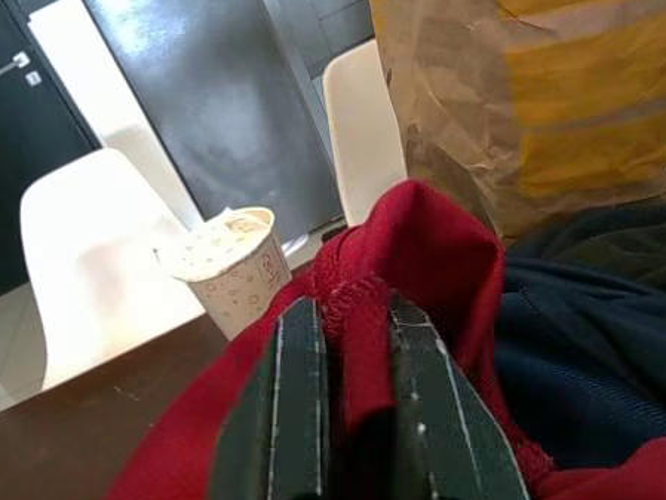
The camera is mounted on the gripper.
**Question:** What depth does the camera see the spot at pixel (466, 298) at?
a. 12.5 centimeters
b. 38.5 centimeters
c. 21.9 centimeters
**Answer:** a

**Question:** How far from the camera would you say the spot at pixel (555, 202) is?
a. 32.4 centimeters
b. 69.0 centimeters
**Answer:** a

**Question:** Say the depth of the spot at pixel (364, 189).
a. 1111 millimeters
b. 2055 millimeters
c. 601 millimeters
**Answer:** a

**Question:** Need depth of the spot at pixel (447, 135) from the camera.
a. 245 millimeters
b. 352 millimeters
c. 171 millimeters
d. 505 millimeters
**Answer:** b

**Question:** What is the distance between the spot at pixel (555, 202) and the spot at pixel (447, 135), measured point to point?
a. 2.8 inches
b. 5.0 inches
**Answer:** a

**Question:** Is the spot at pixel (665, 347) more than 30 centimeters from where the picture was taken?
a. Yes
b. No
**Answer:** b

